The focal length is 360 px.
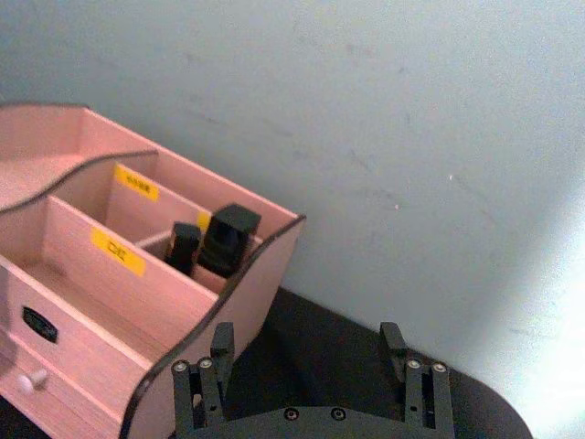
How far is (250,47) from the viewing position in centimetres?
39.0

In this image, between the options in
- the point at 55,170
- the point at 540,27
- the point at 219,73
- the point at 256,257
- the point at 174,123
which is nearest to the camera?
the point at 256,257

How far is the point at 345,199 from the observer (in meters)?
0.41

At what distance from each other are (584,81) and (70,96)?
0.58m

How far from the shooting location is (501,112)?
346 millimetres

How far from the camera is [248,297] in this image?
268 millimetres

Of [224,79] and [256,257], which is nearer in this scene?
[256,257]

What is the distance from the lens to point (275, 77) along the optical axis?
0.39 m

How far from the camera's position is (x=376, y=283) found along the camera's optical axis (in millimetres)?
435

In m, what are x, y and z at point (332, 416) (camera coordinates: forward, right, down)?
(0.103, 0.012, 0.057)

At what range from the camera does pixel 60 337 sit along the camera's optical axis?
0.21 metres

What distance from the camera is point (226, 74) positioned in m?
0.41

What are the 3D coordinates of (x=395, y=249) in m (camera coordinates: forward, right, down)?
(0.415, 0.121, 0.034)

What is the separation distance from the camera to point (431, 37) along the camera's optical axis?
1.122ft

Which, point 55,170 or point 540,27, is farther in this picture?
point 55,170

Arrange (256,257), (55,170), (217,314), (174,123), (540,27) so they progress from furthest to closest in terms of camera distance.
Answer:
1. (174,123)
2. (55,170)
3. (540,27)
4. (256,257)
5. (217,314)

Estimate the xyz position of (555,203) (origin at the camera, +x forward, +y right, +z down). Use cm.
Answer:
(35.7, 26.5, -1.6)

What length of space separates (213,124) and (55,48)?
237 mm

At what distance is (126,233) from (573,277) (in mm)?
452

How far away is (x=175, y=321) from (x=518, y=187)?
347mm

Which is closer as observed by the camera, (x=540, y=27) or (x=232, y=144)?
(x=540, y=27)

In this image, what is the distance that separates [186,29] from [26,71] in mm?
249

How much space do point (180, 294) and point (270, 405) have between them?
0.13 metres
